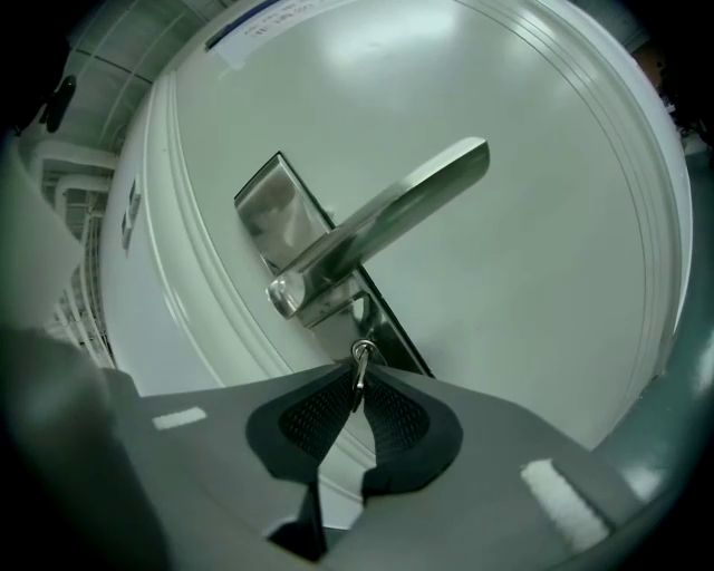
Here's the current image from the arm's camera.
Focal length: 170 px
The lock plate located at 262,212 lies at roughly 12.5 cm from the camera.
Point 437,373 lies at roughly 13.8 cm from the camera.
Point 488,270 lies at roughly 11.4 cm from the camera.
